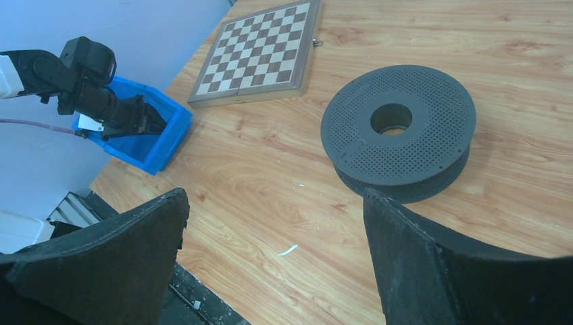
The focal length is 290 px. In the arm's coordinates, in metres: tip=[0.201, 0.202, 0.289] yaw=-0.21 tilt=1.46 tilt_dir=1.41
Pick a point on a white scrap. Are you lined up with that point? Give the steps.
White scrap: at (288, 250)
Going straight down, the gripper lands at: (362, 286)
Error right in the image ≈ -0.101 m
Error up in the image ≈ 0.056 m
Image right, in the arm's axes = (cos(yaw), sin(yaw)) = (cos(-0.21), sin(-0.21)) = (0.978, -0.208)
Image up, in the arm's axes = (-sin(yaw), cos(yaw)) = (0.208, 0.978)
Move = error right × image right + error up × image up = -0.101 × (0.978, -0.208) + 0.056 × (0.208, 0.978) = (-0.087, 0.076) m
Goal = tip + move = (0.201, 0.202) + (-0.087, 0.076) = (0.114, 0.278) m
Length of the move = √((-0.087)² + 0.076²) = 0.116 m
Lined up (within 0.02 m)? 0.116 ≥ 0.02, so no
